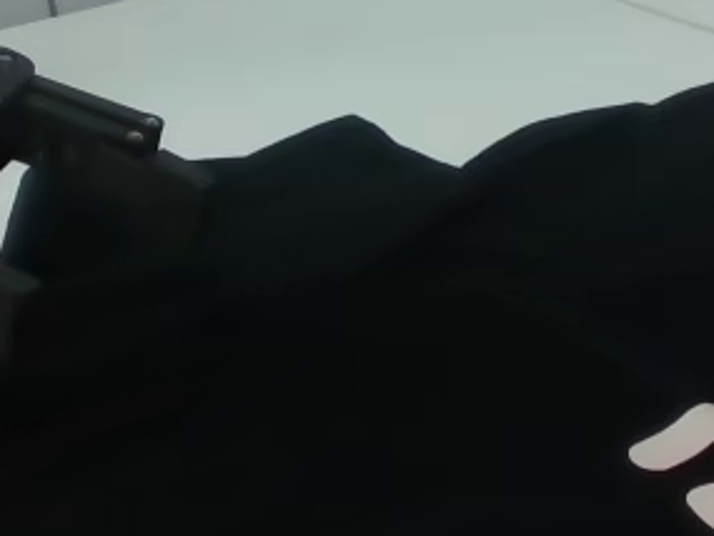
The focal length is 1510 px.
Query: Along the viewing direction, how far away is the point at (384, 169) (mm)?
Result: About 554 mm.
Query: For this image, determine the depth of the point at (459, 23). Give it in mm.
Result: I'd estimate 714 mm.
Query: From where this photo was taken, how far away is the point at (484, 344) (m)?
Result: 0.437 m, roughly.
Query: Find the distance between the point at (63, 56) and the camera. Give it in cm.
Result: 73.7 cm.
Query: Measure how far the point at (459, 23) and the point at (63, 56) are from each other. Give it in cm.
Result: Estimated: 19.4 cm.
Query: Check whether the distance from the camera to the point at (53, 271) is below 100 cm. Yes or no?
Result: Yes
